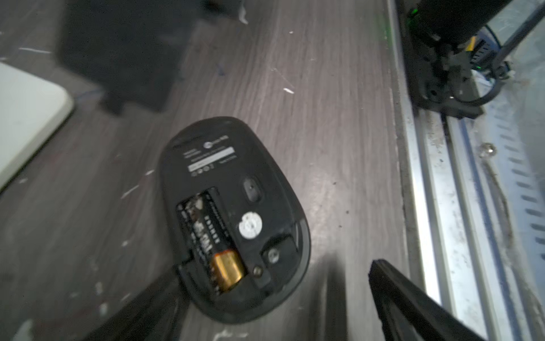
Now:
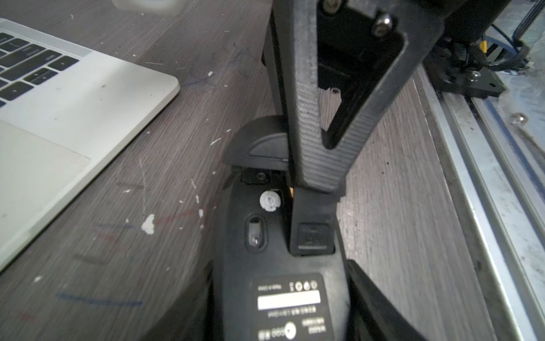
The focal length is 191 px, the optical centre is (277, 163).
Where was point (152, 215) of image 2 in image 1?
[24, 324]
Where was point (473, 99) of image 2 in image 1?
[449, 118]
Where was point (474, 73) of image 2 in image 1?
[456, 90]
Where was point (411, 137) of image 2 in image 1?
[377, 173]
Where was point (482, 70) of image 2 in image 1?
[464, 85]
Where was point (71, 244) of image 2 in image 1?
out of view
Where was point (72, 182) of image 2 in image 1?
out of view
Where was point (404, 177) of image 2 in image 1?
[362, 230]
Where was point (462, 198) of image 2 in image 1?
[417, 253]
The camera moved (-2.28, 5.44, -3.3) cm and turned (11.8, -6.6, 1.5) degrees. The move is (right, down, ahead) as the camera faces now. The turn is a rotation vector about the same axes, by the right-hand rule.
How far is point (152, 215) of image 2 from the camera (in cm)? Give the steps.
Same point in image 1: (24, 324)
Lens distortion: small, but non-square pixels can throw off triangulation
Depth by eye ≈ 11.0 cm
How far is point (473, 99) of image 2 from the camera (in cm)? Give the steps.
Same point in image 1: (449, 118)
Lens distortion: small
With the camera's turn undone = (449, 118) rotated by (-11.8, 6.6, -1.5) degrees = (486, 150)
Shift in y = 150 − 99 = 51 px
Pixels from centre = 150 − 163 = -13 px
Depth = (focal length × move down − pixels from centre × move ahead) ÷ shift = (191 × 5.44 − (-13) × (-3.3)) ÷ 51 = (1039.04 − 42.9) ÷ 51 = 996.14 ÷ 51 = 19.5 cm
